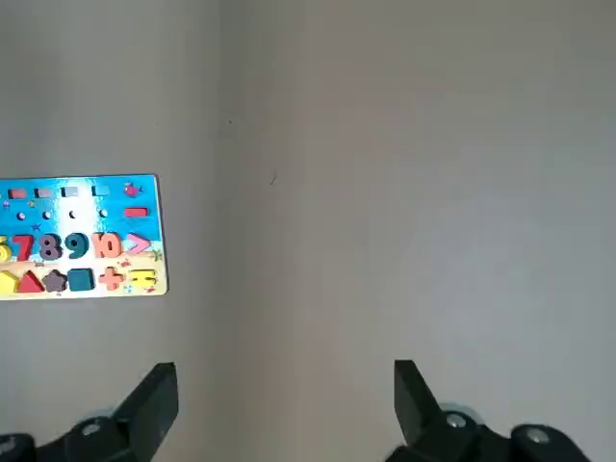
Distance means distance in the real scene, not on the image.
<question>Work out how far the spot at pixel column 55, row 398 is from the spot at pixel column 374, row 148.</question>
<answer>24.9 in</answer>
<question>how far is it the spot at pixel column 34, row 88 to the spot at pixel column 312, row 378</question>
<answer>22.9 in</answer>
<question>How far into the scene is the spot at pixel column 374, row 148, counting from the camera?</question>
<answer>20.5 in</answer>
<question>How far off is the spot at pixel column 537, row 183 from whoever took this picture?</question>
<answer>20.7 in</answer>
<question>the depth at the spot at pixel column 312, row 378?</question>
<answer>22.8 in</answer>
<question>Report the point-to-point distance between the spot at pixel column 299, row 163 and the spot at pixel column 255, row 439.</question>
<answer>17.5 in</answer>
